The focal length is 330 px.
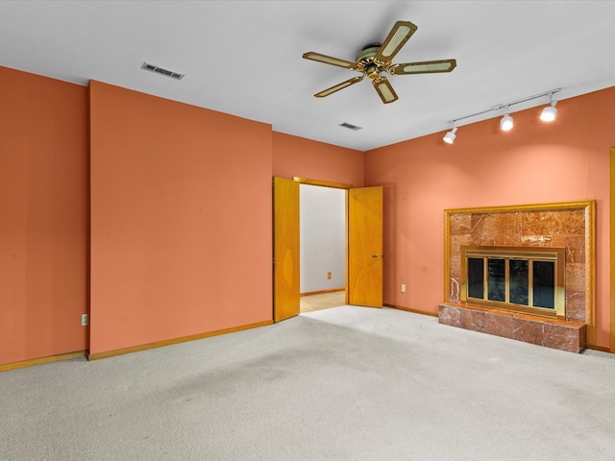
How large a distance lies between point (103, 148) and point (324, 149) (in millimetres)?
3229

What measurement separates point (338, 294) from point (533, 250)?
376 centimetres

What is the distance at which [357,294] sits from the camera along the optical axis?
18.9 feet

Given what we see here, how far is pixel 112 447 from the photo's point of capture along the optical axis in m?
1.95

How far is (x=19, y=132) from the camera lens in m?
3.10

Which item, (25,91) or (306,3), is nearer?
(306,3)

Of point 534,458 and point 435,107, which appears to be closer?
point 534,458

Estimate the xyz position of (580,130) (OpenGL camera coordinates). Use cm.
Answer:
(300, 110, -365)

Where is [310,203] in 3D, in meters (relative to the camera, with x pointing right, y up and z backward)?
(0.07, 0.58, -7.07)

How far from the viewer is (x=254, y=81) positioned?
333 centimetres

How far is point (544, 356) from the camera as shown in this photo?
3330mm

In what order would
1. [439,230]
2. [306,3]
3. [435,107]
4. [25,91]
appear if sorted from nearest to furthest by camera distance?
[306,3] → [25,91] → [435,107] → [439,230]

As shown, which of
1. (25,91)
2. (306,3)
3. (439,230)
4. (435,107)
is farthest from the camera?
(439,230)

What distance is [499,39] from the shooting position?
2.64 metres

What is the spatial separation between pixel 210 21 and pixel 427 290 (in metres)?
4.39

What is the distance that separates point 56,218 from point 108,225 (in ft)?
1.52

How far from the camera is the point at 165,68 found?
3.10 m

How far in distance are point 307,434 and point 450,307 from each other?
3060mm

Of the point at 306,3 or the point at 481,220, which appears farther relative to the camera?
the point at 481,220

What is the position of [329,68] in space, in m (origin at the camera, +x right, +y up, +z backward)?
(0.20, 1.50, -3.08)

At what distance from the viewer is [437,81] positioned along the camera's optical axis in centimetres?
335

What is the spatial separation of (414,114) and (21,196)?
4368mm

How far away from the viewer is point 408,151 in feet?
17.6
